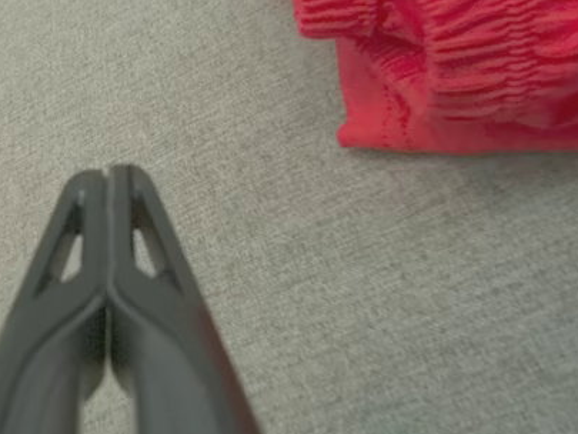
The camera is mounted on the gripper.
Verify: pixel (393, 20) has smaller depth from the camera than pixel (72, 351).
[A] Yes
[B] No
B

Verify: pixel (545, 3) has smaller depth from the camera than pixel (330, 226).
[A] Yes
[B] No
A

Verify: pixel (531, 224) has smaller depth from the camera than pixel (473, 4).
[A] No
[B] Yes
A

depth of pixel (303, 56)
[A] 10.4 cm
[B] 103.2 cm
[C] 22.3 cm
[D] 48.0 cm
C

How far off is pixel (303, 56) from pixel (545, 3)?
[A] 6.1 cm
[B] 9.2 cm
B

Give the 3D distance separating pixel (473, 4) and pixel (330, 226).
[A] 3.8 cm
[B] 6.9 cm
B

Quick check: how far is pixel (72, 351) from pixel (393, 20)?
[A] 12.3 cm
[B] 3.6 cm
[C] 8.2 cm
[D] 5.5 cm
A

